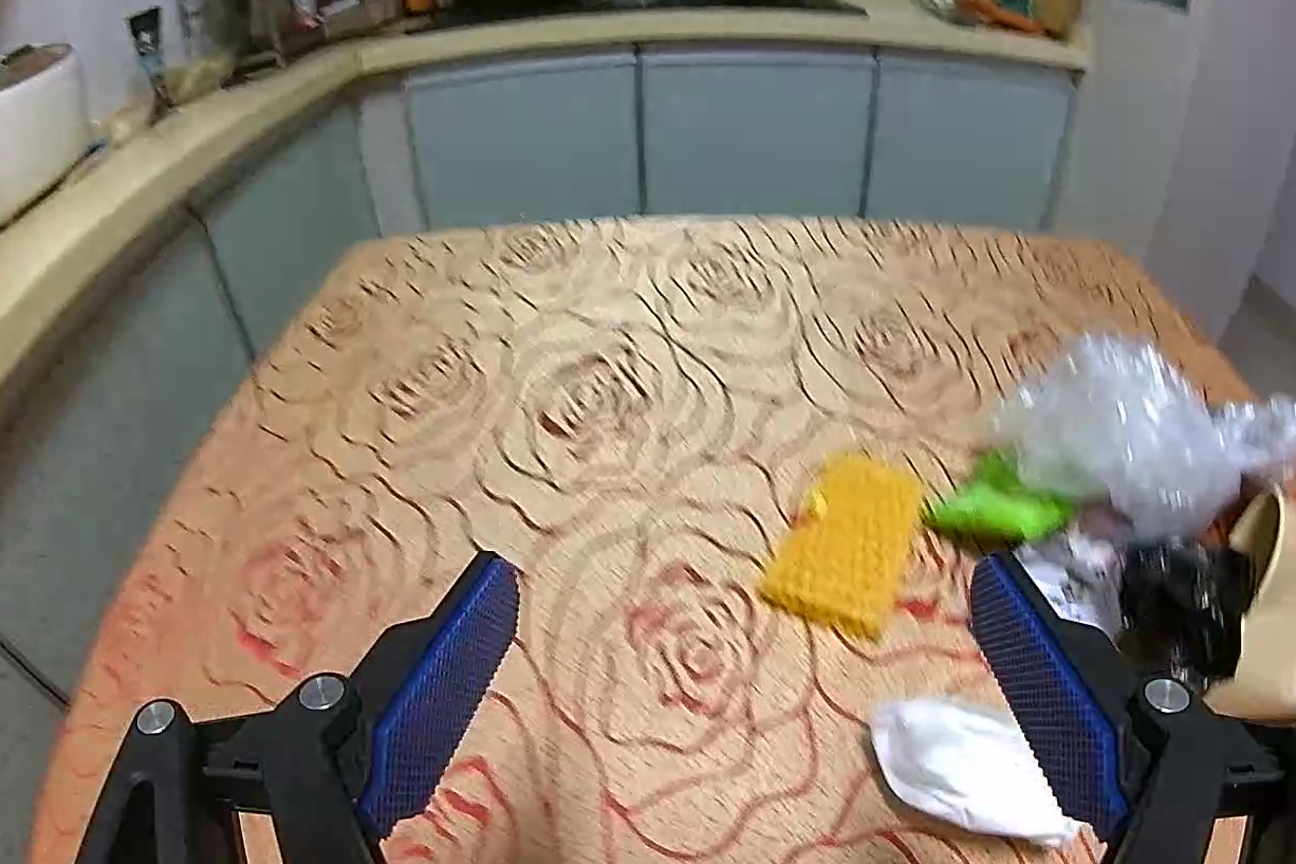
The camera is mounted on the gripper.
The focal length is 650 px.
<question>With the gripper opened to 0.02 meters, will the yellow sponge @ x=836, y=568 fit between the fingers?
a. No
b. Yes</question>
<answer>a</answer>
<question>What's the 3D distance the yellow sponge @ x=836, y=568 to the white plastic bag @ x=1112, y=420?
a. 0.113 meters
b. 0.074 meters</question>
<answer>a</answer>
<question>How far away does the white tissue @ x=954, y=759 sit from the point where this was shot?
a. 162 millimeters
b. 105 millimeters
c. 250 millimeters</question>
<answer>a</answer>
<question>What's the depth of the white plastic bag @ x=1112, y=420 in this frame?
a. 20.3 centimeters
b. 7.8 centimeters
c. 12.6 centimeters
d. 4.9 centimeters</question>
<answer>a</answer>
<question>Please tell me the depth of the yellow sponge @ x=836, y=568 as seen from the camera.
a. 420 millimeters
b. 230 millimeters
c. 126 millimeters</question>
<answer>b</answer>
